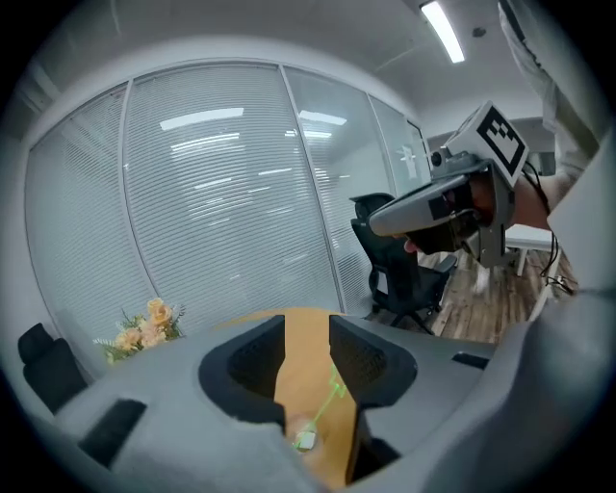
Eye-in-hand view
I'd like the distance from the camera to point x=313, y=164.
91.2 cm.
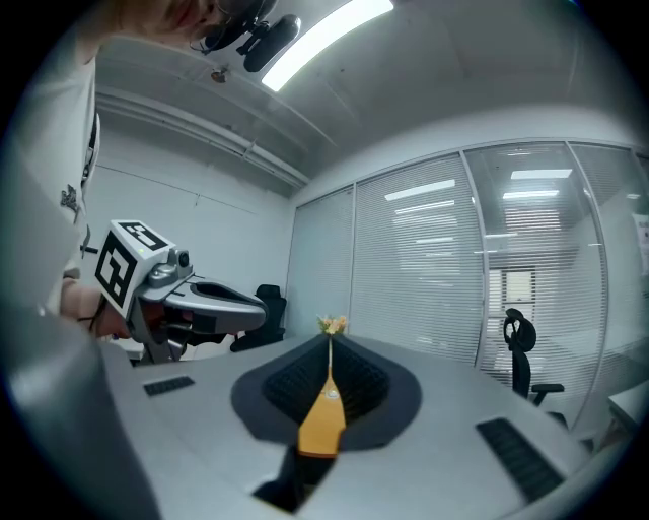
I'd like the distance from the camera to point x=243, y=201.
199.3 cm.
